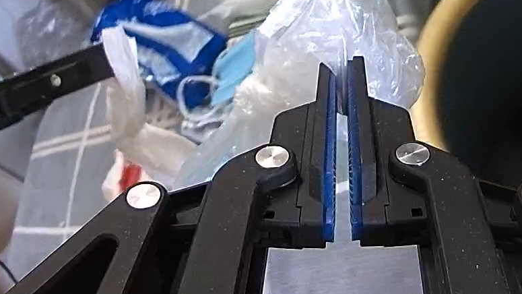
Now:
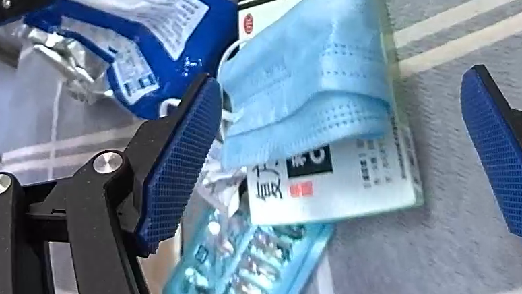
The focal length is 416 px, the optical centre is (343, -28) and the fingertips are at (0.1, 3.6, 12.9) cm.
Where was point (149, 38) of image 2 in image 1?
[176, 52]
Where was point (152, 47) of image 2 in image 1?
[177, 57]
